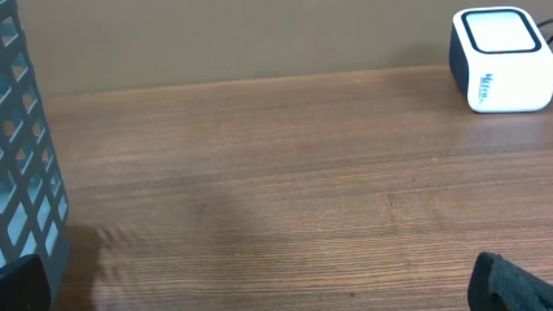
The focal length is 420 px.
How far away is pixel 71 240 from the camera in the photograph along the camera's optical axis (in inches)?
14.32

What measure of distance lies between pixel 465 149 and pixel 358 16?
257 mm

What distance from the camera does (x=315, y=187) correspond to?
1.308 ft

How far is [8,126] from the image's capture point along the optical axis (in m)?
0.25

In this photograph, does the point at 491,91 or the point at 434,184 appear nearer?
the point at 434,184

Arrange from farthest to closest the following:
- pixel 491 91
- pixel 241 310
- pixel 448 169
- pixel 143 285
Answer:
1. pixel 491 91
2. pixel 448 169
3. pixel 143 285
4. pixel 241 310

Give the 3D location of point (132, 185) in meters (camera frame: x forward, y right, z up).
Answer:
(0.424, -0.146, -0.031)

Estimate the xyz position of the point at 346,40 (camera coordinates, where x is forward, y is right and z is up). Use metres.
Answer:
(0.603, 0.101, 0.166)

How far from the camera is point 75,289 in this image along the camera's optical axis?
1.047ft

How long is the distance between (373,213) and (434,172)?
0.269 ft

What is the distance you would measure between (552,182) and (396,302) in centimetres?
19.8

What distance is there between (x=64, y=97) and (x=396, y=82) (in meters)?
0.49

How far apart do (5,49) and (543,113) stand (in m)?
0.51

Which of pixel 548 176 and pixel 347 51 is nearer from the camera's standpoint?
pixel 548 176

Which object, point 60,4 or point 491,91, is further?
point 60,4

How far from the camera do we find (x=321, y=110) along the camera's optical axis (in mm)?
522

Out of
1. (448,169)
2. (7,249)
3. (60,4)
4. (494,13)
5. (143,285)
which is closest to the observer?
(7,249)

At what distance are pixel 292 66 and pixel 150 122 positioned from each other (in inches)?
8.82

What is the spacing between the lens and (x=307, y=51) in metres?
0.61

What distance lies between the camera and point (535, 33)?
0.48 m

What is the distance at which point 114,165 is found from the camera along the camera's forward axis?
460mm

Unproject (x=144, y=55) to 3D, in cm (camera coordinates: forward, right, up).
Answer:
(61.0, -19.7, 15.0)

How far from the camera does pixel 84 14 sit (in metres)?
0.58
